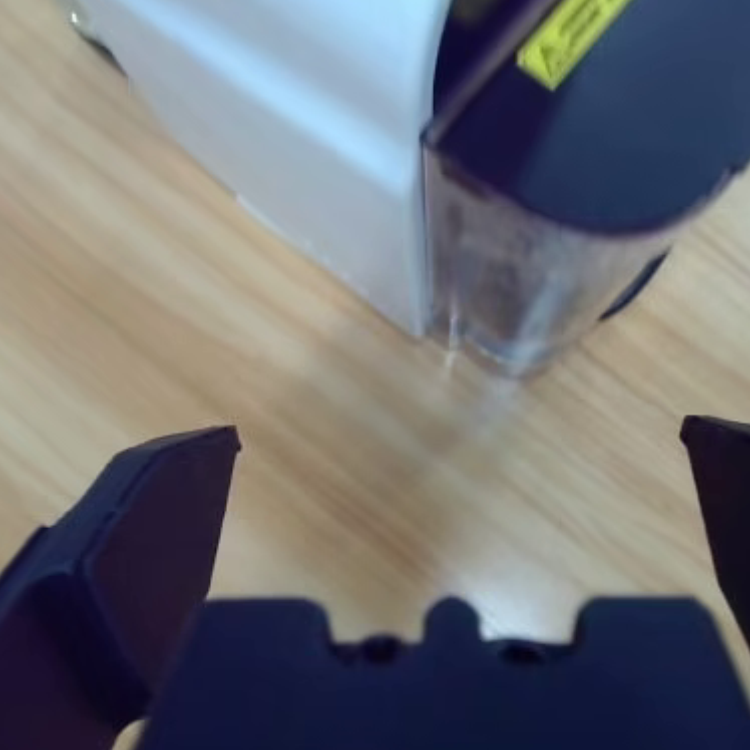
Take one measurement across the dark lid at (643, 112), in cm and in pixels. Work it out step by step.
Physical size ≈ 5.0 cm
Opposite edges: (592, 46), (707, 195)
Size in pixels = √((707 − 592)² + (195 − 46)²) = 188 px
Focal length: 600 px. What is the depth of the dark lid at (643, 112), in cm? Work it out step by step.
Distance = focal length × physical size ÷ size in pixels = 600 × 5.0 ÷ 188 = 16.0 cm
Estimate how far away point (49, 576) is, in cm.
7.0
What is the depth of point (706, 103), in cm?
15.4
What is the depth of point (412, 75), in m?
0.137
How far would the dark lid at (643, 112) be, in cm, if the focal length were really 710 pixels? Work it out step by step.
Distance = focal length × physical size ÷ size in pixels = 710 × 5.0 ÷ 188 = 18.9 cm
